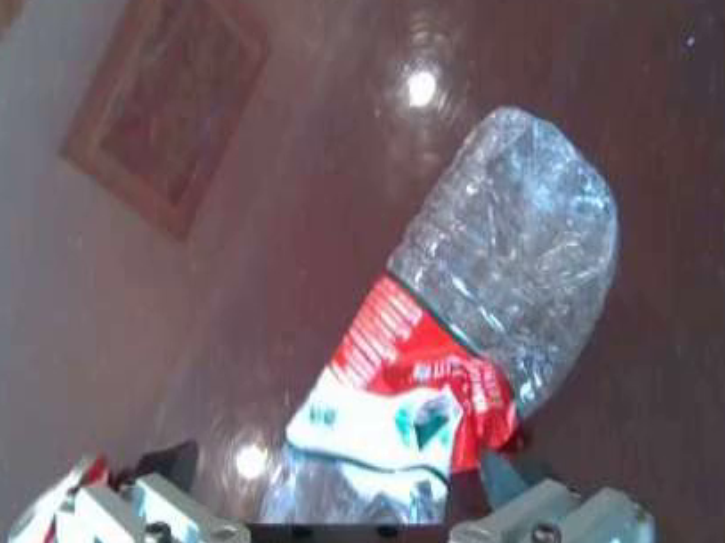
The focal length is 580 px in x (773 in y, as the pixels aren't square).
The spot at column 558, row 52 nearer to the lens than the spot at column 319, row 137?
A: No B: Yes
B: Yes
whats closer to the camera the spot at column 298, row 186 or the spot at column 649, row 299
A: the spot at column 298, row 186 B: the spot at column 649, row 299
B: the spot at column 649, row 299
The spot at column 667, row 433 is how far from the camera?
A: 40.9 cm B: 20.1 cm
B: 20.1 cm
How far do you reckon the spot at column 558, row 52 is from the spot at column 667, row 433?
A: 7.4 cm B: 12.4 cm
B: 12.4 cm
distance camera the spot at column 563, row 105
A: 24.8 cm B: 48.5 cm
A: 24.8 cm
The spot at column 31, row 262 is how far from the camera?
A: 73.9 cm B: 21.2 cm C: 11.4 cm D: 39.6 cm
D: 39.6 cm
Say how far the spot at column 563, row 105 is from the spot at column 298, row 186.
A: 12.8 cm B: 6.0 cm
A: 12.8 cm
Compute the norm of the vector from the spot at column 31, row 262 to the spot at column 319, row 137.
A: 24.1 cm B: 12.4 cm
A: 24.1 cm
